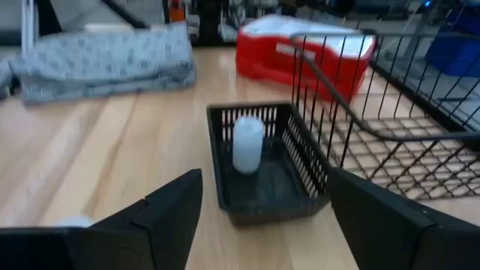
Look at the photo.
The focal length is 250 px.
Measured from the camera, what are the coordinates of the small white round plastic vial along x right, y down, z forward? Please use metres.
[0.009, -0.012, 0.266]
